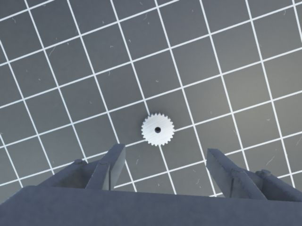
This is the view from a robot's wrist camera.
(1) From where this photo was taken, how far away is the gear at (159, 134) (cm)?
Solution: 21.0 cm.
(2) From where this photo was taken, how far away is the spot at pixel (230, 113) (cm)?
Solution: 21.6 cm.
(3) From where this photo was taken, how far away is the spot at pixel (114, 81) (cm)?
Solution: 21.7 cm.
